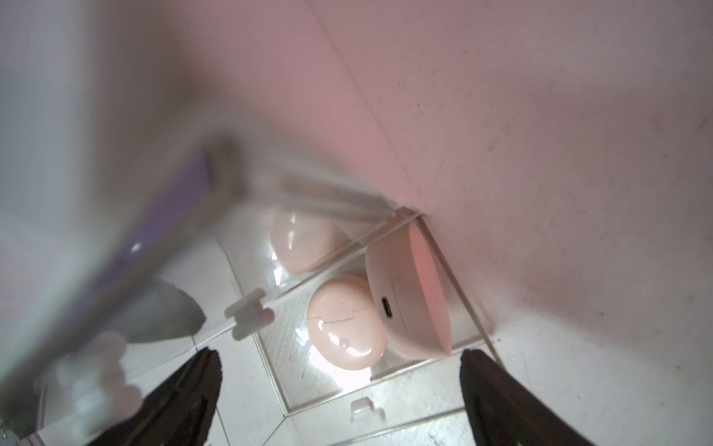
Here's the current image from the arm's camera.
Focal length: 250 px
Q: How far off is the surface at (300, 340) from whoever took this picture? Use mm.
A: The depth is 177 millimetres.
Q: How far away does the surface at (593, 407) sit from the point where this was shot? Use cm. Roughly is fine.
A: The depth is 12 centimetres.
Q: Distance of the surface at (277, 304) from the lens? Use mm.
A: The surface at (277, 304) sits about 184 millimetres away.
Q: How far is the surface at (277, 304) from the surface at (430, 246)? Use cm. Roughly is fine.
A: approx 12 centimetres
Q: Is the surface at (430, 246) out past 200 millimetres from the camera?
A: No
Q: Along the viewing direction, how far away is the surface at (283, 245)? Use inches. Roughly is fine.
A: Roughly 7 inches.
